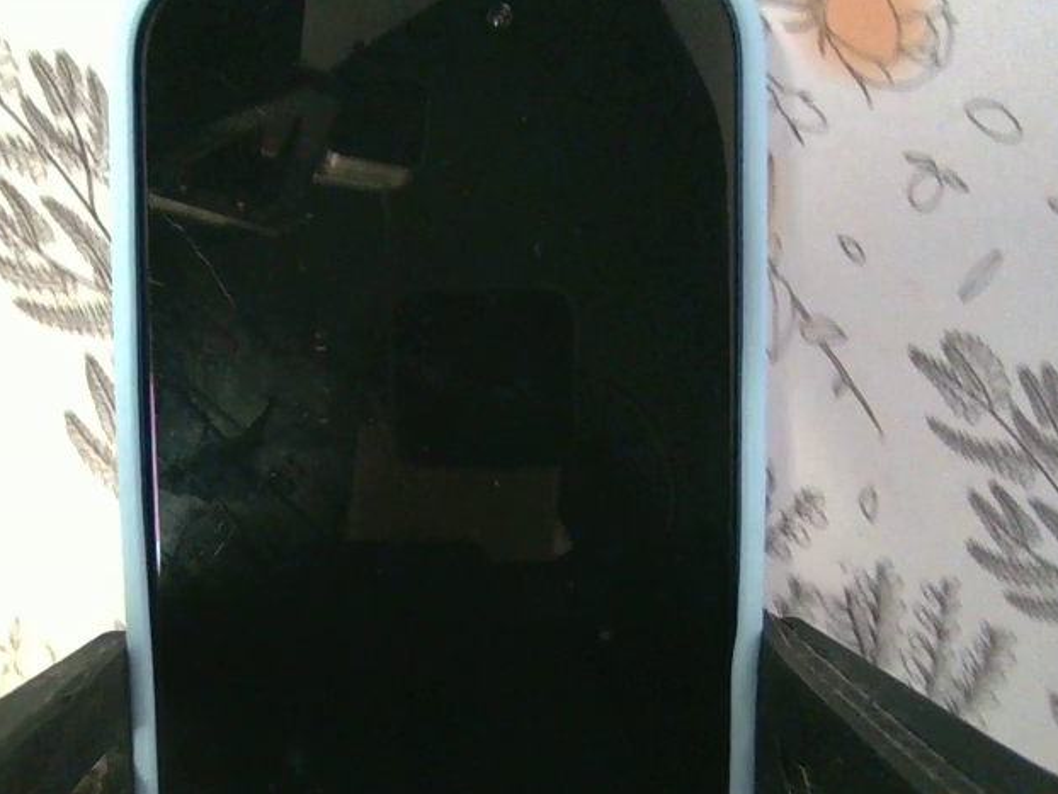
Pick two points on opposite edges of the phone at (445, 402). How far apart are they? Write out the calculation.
Real span ~ 7.8 cm
Opposite edges: (118, 402), (764, 402)
Span in pixels = 764 - 118 = 646 px
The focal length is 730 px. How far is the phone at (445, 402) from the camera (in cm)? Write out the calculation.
Depth = focal length * real span / span in pixels = 730 * 7.8 / 646 = 8.8 cm
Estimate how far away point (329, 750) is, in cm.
8.8
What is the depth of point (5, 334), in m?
0.096
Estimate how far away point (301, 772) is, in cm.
8.9
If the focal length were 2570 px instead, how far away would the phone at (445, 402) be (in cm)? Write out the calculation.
Depth = focal length * real span / span in pixels = 2570 * 7.8 / 646 = 31.0 cm
